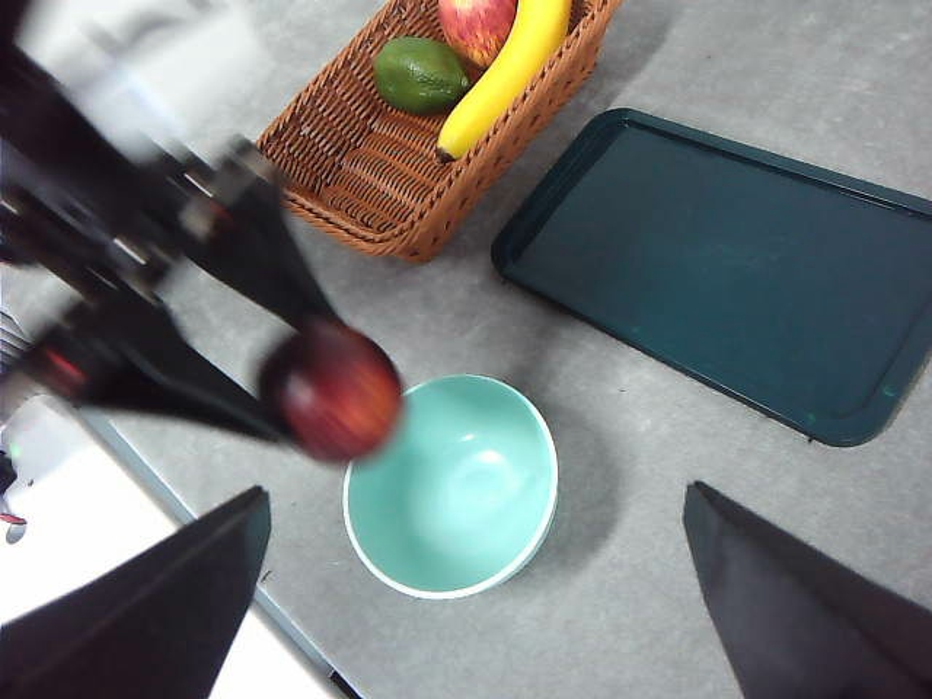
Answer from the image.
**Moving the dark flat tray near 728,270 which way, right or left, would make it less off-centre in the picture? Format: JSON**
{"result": "left"}

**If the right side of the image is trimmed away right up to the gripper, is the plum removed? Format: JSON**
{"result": "no"}

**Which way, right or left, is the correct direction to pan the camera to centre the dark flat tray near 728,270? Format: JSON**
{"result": "right"}

